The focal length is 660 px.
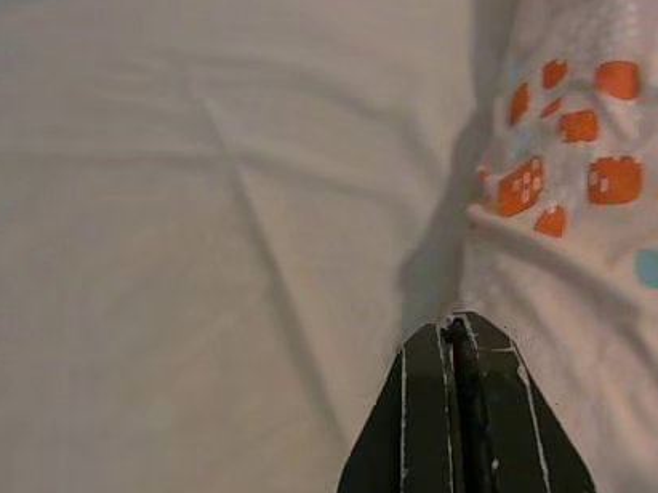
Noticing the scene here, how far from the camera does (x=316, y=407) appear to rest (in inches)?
17.13

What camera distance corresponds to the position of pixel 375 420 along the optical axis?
83mm

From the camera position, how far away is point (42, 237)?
0.545m

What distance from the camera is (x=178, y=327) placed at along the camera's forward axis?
48.5 centimetres

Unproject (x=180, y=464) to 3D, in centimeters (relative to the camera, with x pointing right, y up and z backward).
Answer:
(-9.4, -13.9, -42.5)

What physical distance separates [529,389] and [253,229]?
1.503 ft

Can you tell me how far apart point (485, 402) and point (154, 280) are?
459mm

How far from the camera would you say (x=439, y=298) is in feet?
1.511

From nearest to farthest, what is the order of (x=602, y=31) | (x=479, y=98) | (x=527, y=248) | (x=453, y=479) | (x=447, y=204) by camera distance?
1. (x=453, y=479)
2. (x=527, y=248)
3. (x=602, y=31)
4. (x=447, y=204)
5. (x=479, y=98)

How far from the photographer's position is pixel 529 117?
1.407ft

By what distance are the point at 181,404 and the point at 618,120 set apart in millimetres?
334

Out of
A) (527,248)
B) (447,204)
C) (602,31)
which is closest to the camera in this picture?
(527,248)

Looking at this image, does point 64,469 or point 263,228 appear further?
point 263,228

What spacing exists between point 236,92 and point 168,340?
0.256 m

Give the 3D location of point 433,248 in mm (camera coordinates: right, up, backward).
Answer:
(78, -2, -487)

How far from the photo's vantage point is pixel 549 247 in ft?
1.134

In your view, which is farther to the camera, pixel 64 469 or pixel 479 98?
pixel 479 98

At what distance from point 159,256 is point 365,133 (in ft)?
0.656

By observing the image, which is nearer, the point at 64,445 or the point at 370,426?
the point at 370,426

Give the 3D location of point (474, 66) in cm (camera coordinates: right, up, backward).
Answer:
(13.5, 16.6, -60.0)

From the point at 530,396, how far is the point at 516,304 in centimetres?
27.4

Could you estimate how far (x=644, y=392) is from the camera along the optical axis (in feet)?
0.954

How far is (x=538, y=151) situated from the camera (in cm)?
39.8
